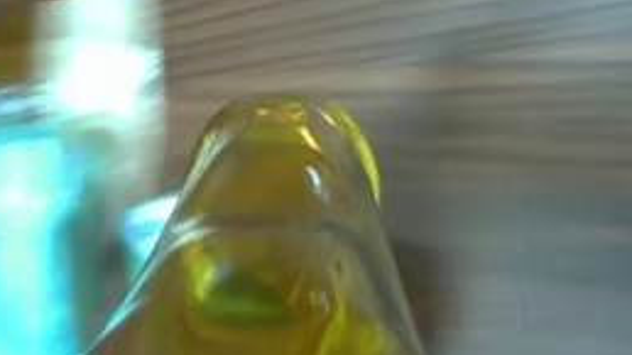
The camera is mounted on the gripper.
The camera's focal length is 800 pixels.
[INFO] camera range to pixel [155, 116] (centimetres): 36.3
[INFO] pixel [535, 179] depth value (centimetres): 30.3
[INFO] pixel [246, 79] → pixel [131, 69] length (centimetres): 5.6
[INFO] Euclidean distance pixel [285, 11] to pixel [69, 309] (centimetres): 16.1
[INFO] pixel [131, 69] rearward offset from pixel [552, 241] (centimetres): 5.1
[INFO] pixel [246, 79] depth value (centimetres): 34.2
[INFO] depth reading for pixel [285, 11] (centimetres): 33.0
